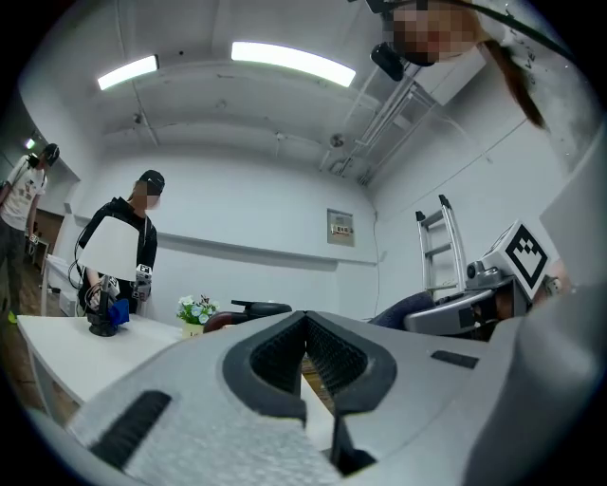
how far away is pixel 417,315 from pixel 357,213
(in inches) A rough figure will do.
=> My estimate is 97in.
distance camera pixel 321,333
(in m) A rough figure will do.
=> Close to 0.09m.
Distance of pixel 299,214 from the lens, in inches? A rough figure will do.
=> Somewhere near 80in.
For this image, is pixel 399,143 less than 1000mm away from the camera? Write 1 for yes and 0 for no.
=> 0
